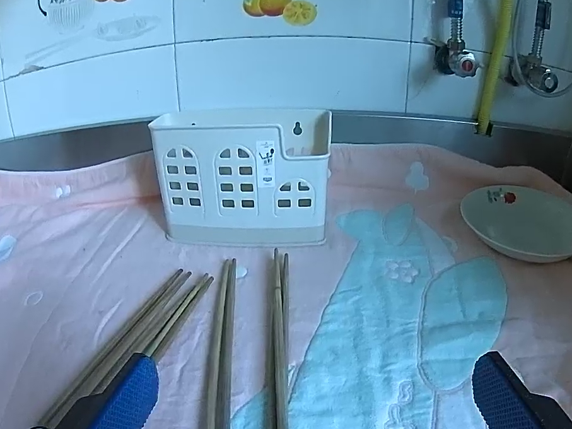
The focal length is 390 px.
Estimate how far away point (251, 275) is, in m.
0.396
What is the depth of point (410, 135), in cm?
52.7
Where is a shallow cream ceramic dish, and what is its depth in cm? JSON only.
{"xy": [528, 224], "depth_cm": 47.2}
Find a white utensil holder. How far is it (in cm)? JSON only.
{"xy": [241, 175], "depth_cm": 39.7}
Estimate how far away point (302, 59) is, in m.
0.492
